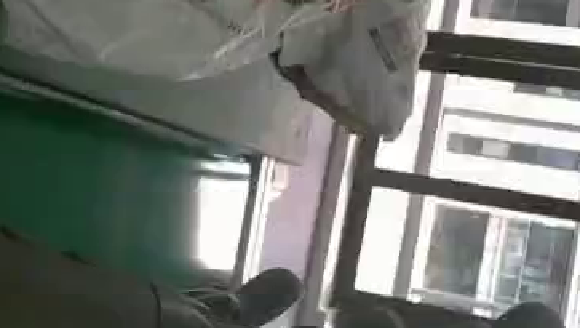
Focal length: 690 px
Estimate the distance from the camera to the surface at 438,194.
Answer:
3.26 meters
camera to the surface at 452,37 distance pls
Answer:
3.30 meters
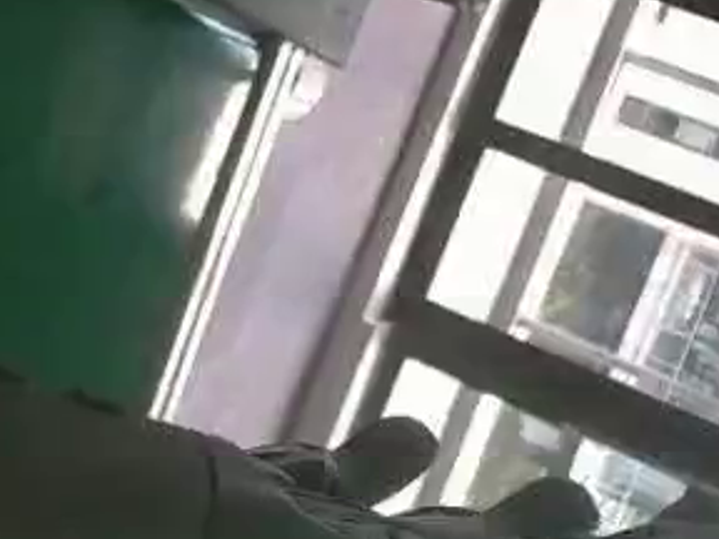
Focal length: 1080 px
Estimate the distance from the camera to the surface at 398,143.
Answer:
3.05 meters
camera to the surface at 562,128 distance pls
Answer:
3.21 meters
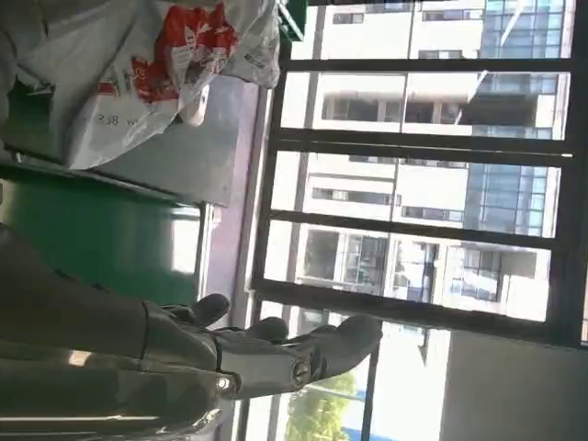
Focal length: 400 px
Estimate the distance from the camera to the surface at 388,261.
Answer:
3.17 meters
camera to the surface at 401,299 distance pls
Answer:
3.11 meters
